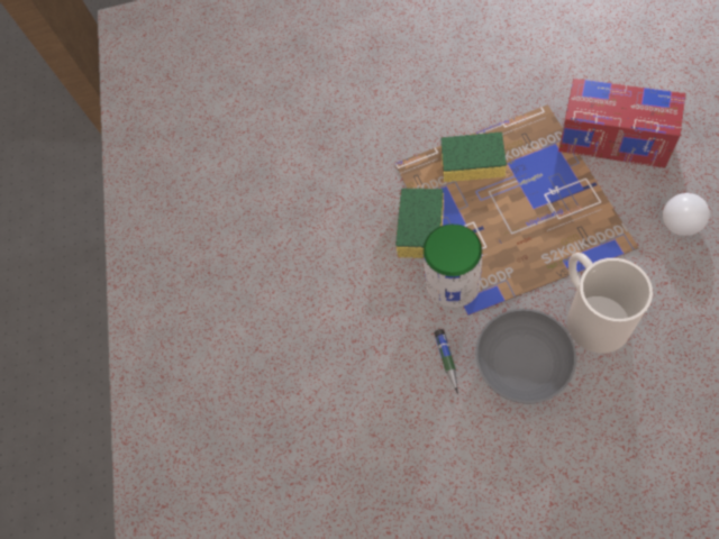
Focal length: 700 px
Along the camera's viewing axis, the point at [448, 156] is 102.5 cm out.
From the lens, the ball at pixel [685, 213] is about 92.2 cm away.
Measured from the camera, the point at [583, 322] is 86.0 cm away.
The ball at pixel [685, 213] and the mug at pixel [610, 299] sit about 14.7 cm from each other.
